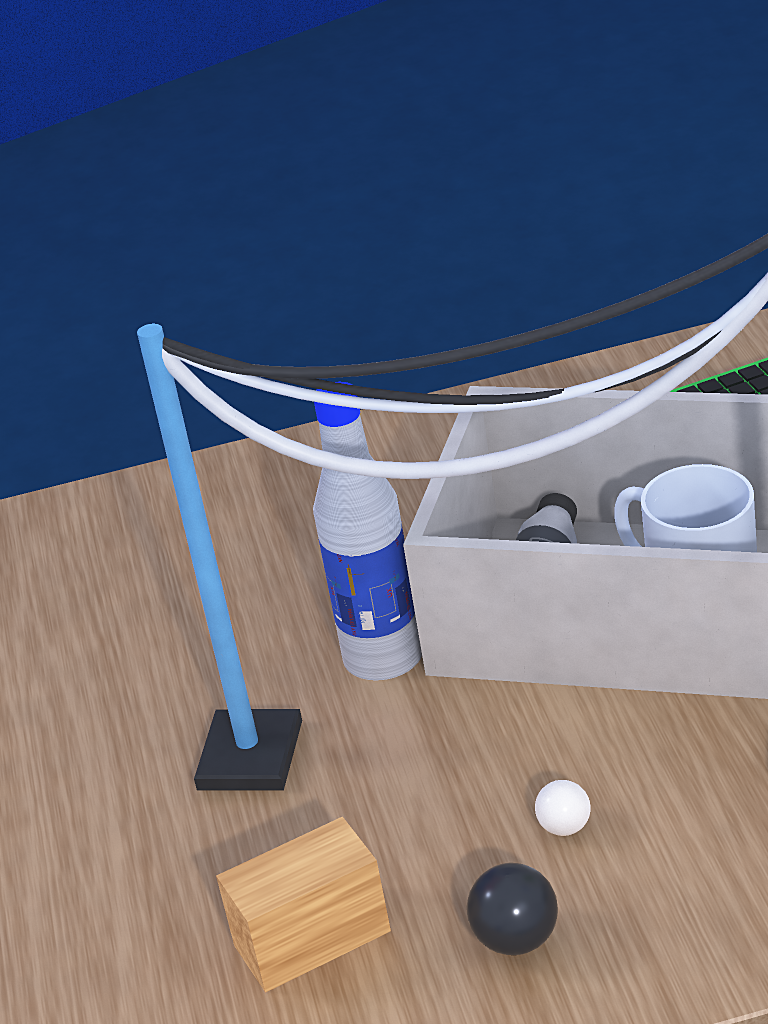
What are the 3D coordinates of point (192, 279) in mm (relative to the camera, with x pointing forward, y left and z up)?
(3785, 323, 392)

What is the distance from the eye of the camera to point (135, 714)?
1646 millimetres

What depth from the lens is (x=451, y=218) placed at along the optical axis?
382.9 centimetres

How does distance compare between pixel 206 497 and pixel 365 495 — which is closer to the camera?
pixel 365 495

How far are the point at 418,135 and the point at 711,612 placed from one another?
2684 millimetres

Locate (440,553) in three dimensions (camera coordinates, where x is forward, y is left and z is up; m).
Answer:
(1.561, -0.039, -0.029)

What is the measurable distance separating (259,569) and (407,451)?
0.18 metres

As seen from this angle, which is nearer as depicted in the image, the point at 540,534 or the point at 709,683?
the point at 709,683

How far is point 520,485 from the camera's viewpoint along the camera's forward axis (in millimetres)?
1748

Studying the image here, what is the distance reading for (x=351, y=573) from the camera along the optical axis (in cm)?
158.2

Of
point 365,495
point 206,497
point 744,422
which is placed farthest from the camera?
point 206,497

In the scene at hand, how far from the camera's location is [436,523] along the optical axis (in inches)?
63.16

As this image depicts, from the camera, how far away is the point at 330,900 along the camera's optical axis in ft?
4.58

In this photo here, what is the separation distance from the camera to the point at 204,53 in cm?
445.8

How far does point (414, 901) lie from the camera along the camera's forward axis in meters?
1.45

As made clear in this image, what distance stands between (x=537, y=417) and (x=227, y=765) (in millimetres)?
364

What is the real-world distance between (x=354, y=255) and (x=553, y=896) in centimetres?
248.2

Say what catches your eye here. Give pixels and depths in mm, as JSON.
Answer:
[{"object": "bottle", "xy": [364, 556], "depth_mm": 1572}, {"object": "ball", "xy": [512, 909], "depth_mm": 1369}]
